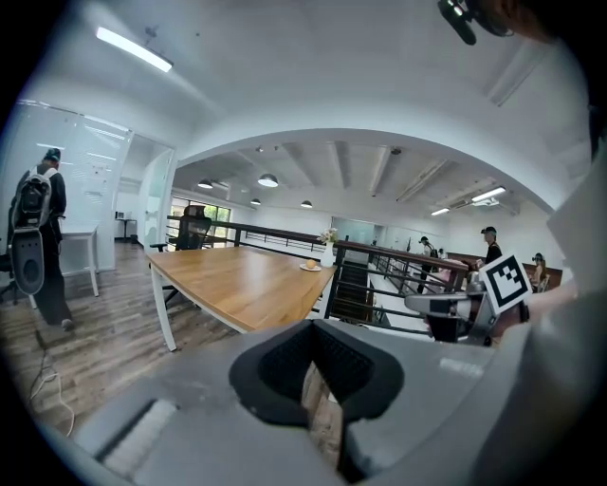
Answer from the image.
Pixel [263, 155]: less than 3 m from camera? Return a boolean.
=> False
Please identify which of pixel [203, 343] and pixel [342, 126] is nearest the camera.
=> Pixel [203, 343]
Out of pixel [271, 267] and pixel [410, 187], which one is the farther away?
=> Pixel [410, 187]
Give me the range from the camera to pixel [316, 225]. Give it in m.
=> Around 6.40 m
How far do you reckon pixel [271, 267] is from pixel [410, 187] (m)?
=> Around 5.75 m
